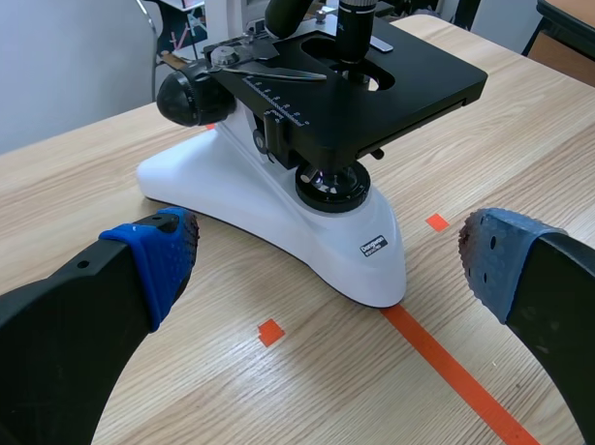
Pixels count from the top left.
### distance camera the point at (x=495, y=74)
24.1 inches.

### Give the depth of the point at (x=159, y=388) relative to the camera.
11.7 inches.

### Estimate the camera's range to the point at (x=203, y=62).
12.5 inches.

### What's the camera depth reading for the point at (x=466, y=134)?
20.1 inches.

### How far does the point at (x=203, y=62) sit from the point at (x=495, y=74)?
19.9 inches.

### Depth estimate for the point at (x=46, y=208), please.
16.4 inches.

